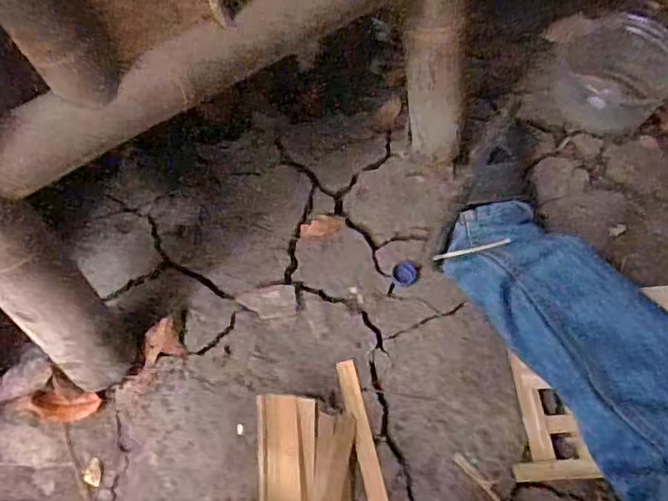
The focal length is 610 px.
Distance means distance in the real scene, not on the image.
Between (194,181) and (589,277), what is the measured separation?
0.579 m

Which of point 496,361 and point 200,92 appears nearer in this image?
point 200,92

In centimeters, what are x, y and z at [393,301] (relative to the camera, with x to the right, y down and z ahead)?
(7.9, 6.8, 80.6)

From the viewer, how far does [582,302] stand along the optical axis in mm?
667

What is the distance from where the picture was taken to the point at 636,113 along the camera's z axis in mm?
920

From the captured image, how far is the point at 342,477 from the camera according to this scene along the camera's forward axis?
67.1 cm

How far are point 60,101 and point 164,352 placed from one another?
1.181 feet

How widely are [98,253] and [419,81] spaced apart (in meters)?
0.514

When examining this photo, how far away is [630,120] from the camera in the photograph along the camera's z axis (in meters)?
0.922

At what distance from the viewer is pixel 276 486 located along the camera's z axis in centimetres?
63.1

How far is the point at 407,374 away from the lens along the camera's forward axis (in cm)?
75.0

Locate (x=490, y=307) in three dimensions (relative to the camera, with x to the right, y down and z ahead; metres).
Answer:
(0.194, 0.071, 0.752)

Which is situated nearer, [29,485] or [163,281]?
[29,485]

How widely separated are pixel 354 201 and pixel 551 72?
391mm

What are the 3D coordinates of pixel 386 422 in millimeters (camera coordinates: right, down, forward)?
(63, 205, 724)

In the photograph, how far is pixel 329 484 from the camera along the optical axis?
25.78 inches

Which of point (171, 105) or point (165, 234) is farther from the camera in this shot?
point (165, 234)

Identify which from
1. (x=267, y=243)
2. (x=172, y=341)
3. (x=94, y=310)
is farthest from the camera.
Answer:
(x=267, y=243)

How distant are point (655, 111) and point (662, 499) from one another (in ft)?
2.032

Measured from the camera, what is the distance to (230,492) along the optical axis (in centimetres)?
70.8

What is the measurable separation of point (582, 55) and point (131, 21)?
2.377 feet

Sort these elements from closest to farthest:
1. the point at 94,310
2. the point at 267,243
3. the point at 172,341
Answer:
the point at 94,310 → the point at 172,341 → the point at 267,243

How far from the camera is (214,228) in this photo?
0.882 m
